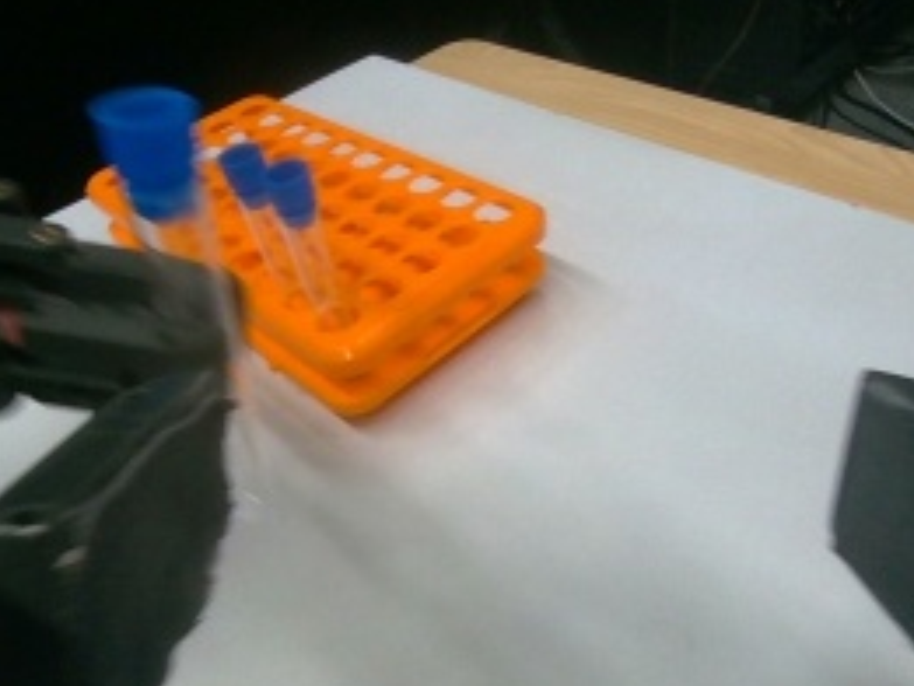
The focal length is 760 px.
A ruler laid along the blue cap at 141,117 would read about 2.2 centimeters.
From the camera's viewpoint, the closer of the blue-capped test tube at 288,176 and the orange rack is the blue-capped test tube.
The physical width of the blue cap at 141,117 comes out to 1.5 centimeters.
